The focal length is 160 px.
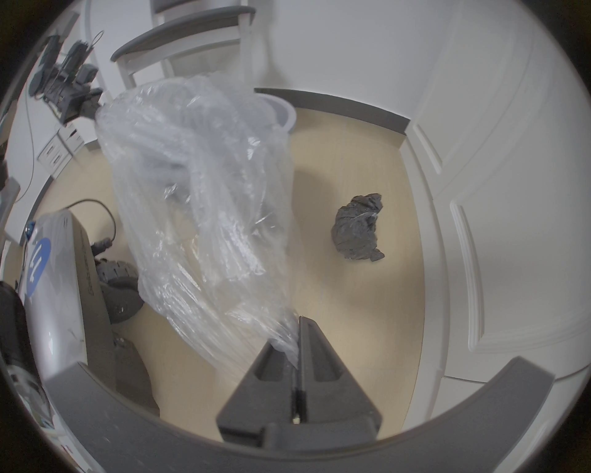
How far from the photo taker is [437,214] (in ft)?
1.010

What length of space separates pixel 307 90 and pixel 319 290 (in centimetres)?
89.2

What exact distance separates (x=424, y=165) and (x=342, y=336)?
1.718 feet

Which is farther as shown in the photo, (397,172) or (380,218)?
(397,172)

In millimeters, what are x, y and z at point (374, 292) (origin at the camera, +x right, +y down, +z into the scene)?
(173, 122, 314)

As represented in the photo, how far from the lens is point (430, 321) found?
0.260 metres

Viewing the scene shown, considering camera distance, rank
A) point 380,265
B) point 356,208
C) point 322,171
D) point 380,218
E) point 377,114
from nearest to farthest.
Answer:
point 356,208 → point 380,265 → point 380,218 → point 322,171 → point 377,114

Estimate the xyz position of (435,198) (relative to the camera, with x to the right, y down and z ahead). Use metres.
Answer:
(0.362, -0.099, 0.323)

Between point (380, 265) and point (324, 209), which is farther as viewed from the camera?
point (324, 209)

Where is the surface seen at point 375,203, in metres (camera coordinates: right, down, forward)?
(0.117, -0.049, 0.216)

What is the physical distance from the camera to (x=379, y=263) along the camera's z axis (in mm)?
346

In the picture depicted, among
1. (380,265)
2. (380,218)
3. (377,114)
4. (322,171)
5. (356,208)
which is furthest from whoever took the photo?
(377,114)

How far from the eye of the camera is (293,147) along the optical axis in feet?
1.706

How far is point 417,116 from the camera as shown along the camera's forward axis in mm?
404

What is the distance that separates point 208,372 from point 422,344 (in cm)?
45.5

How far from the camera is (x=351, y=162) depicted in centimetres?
50.3

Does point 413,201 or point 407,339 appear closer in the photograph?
point 407,339

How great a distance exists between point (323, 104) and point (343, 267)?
0.814 metres

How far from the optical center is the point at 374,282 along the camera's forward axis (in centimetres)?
32.4

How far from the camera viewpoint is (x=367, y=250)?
25.8 centimetres

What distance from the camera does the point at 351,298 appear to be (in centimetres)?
30.8

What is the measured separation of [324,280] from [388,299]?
0.508ft

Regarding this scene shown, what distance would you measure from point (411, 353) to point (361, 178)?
49.7 cm
